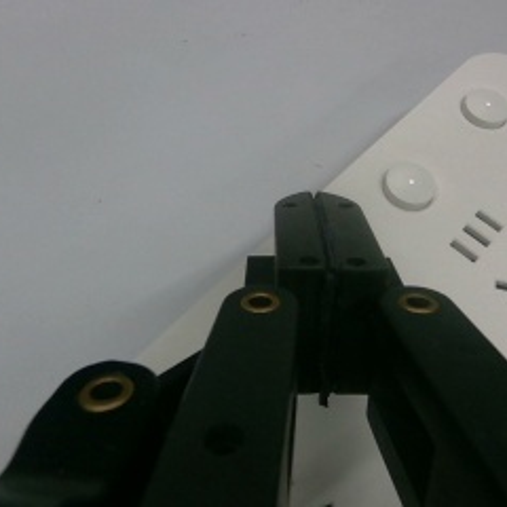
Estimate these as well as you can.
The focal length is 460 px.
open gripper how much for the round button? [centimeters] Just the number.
1.5
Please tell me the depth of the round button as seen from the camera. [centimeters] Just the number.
12.7
